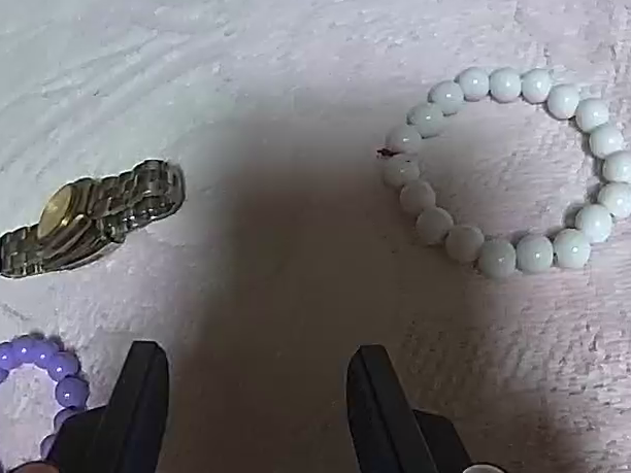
Would you mind estimating how wide the watch is, in meters? Answer in JSON. -> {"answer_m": 0.026}
What's the camera depth reading for the watch, in meters? Answer in JSON. -> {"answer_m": 0.194}
